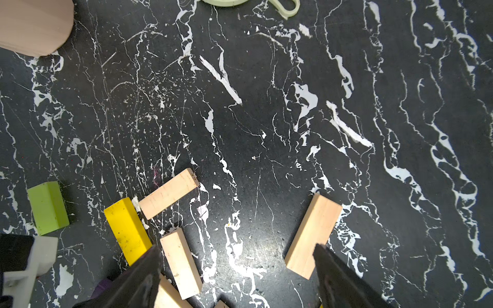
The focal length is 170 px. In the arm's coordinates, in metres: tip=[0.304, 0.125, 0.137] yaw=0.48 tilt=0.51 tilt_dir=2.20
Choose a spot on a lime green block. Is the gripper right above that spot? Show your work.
Lime green block: pixel (45, 194)
Spot straight below the gripper: (248, 203)
Error right in the picture ≈ -0.266 m
Error up in the picture ≈ 0.007 m
Picture right, in the arm's axes = (cos(yaw), sin(yaw)) = (cos(0.48), sin(0.48)) = (0.887, 0.462)
Picture up, in the arm's axes = (-sin(yaw), cos(yaw)) = (-0.462, 0.887)
Move = error right × picture right + error up × picture up = -0.266 × (0.887, 0.462) + 0.007 × (-0.462, 0.887) = (-0.239, -0.117) m
New position = tip + move = (0.304, 0.125) + (-0.239, -0.117) = (0.065, 0.008) m
Distance to move = √((-0.239)² + (-0.117)²) = 0.266 m
Lined up (within 0.02 m)? 0.266 ≥ 0.02, so no
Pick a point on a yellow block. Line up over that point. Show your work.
Yellow block: pixel (127, 228)
Spot straight below the gripper: (248, 203)
Error right in the picture ≈ -0.152 m
Error up in the picture ≈ -0.030 m
Picture right, in the arm's axes = (cos(yaw), sin(yaw)) = (cos(0.48), sin(0.48)) = (0.887, 0.462)
Picture up, in the arm's axes = (-sin(yaw), cos(yaw)) = (-0.462, 0.887)
Move = error right × picture right + error up × picture up = -0.152 × (0.887, 0.462) + (-0.030) × (-0.462, 0.887) = (-0.121, -0.097) m
New position = tip + move = (0.304, 0.125) + (-0.121, -0.097) = (0.183, 0.028) m
Distance to move = √((-0.121)² + (-0.097)²) = 0.155 m
Lined up to begin with (within 0.02 m)? 0.155 ≥ 0.02, so no
